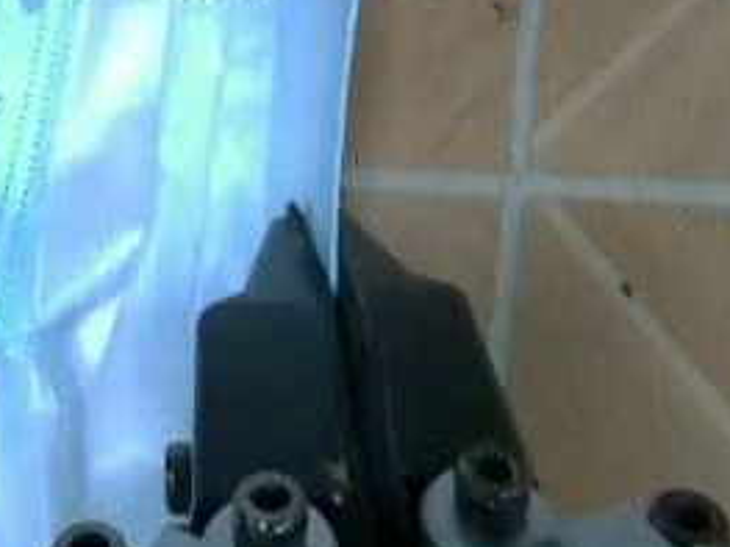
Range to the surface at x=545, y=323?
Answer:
5.7 in
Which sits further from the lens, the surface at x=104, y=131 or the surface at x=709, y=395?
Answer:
the surface at x=104, y=131
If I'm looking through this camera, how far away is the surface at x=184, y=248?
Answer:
6.0 in
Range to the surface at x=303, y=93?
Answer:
6.0 in
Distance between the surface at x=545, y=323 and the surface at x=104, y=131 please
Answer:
3.3 in
